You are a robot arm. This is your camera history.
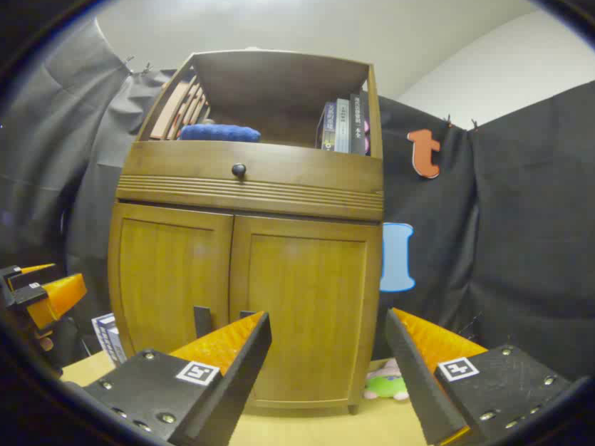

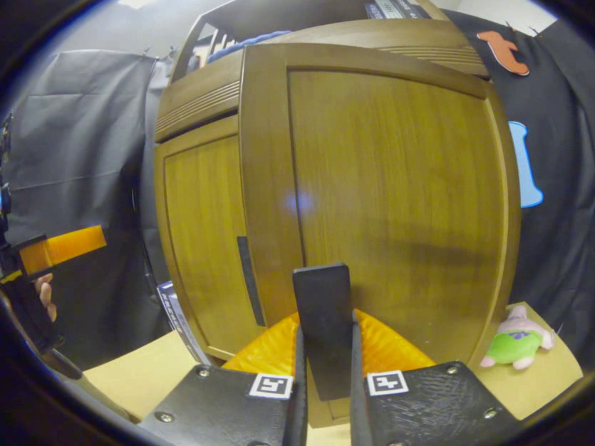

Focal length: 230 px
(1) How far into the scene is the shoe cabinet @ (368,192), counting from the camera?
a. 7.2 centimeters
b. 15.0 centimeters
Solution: b.
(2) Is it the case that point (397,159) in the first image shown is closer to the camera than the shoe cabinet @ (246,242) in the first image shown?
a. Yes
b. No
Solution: b.
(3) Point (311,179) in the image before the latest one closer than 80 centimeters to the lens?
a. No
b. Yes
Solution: b.
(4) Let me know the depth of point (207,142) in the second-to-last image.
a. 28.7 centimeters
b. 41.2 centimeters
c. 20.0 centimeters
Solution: b.
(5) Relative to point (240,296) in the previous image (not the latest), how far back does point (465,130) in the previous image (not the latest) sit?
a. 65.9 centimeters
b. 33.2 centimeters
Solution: a.
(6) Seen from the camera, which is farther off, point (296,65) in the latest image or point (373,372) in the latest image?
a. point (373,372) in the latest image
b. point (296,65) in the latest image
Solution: b.
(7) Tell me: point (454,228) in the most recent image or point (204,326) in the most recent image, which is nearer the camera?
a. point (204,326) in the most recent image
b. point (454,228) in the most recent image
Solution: b.
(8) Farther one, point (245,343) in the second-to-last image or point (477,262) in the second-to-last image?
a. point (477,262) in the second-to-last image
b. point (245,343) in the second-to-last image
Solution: a.
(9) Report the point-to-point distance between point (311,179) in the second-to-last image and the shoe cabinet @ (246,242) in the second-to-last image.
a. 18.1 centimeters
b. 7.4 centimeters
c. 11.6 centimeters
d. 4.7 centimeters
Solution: a.
